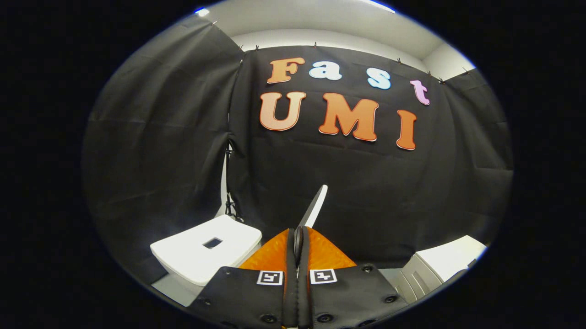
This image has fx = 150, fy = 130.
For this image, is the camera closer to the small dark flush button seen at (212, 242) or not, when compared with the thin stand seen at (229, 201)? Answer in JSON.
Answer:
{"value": true}
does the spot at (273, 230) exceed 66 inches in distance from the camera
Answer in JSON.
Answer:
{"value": false}
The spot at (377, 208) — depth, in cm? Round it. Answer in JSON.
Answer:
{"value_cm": 87}
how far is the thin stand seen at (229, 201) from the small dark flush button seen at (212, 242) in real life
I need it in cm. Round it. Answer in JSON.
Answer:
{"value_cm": 110}
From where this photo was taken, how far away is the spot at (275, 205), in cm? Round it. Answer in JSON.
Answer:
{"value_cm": 110}
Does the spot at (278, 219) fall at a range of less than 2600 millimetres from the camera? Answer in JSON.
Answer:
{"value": true}
